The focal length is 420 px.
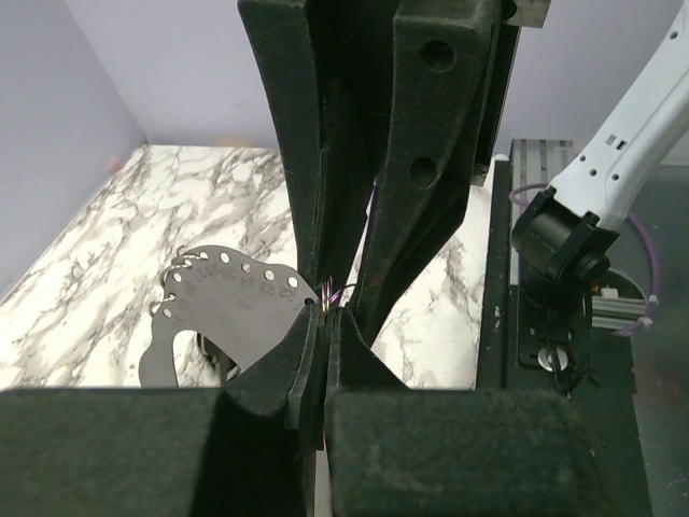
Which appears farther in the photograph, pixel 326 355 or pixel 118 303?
pixel 118 303

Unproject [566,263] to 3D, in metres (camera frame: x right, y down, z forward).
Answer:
(0.203, 0.000, 0.389)

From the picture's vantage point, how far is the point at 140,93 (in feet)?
2.67

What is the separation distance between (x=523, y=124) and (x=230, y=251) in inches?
25.92

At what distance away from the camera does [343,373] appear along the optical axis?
86 millimetres

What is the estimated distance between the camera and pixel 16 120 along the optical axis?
651 millimetres

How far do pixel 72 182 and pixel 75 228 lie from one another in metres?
0.09

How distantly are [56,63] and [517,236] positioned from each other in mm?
778

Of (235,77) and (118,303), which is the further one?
(235,77)

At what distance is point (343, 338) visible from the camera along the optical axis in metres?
0.11

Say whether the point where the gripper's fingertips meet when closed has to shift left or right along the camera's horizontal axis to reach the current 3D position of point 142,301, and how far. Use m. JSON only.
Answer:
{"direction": "left", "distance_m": 0.289}

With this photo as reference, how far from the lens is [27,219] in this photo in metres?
0.68

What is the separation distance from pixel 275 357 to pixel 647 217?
63.3 cm

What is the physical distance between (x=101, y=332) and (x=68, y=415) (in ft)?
2.09

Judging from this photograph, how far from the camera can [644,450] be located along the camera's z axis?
1.283ft

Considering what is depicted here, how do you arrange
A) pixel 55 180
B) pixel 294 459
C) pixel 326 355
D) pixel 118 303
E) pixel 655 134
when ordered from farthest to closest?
pixel 55 180 → pixel 118 303 → pixel 655 134 → pixel 326 355 → pixel 294 459

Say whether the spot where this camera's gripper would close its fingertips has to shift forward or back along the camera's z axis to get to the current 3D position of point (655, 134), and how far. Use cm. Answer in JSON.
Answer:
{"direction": "forward", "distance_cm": 19.3}

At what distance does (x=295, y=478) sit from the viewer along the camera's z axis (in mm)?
63

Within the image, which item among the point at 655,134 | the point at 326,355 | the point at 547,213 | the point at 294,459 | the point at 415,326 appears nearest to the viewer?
the point at 294,459

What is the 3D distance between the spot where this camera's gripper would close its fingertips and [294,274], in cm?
2.0

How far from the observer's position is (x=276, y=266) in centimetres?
15.3

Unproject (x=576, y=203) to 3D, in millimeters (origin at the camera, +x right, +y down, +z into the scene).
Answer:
(212, -56, 388)

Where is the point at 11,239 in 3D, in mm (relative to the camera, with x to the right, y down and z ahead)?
(-535, -38, 663)

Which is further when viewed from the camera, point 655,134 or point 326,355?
point 655,134

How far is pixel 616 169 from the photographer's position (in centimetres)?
36.3

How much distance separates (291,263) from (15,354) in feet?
1.31

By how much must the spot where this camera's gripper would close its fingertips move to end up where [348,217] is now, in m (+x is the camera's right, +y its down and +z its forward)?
(0.007, -0.036, 0.006)
